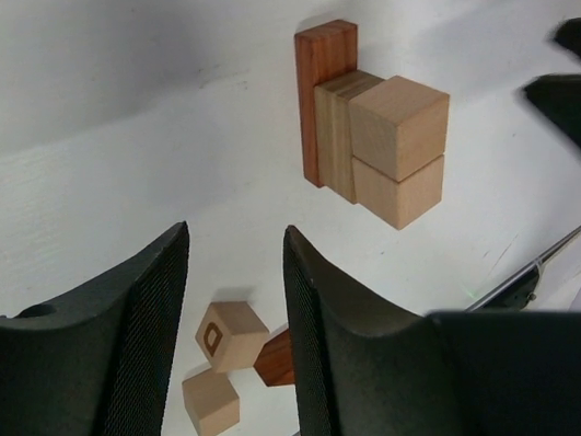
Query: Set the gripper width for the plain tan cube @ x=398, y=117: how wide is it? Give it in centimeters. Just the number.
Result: 4.0
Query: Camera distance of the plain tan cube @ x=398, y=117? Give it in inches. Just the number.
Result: 6.7
